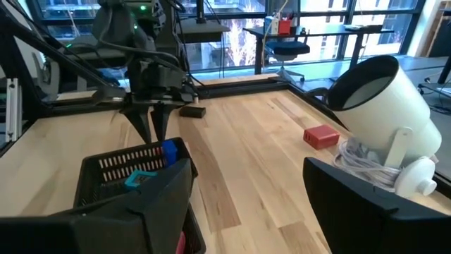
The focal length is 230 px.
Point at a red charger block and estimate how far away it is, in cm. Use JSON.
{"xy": [321, 137], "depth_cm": 44.9}
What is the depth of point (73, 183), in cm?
37.5
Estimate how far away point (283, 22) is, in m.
2.273
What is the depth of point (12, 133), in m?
0.492
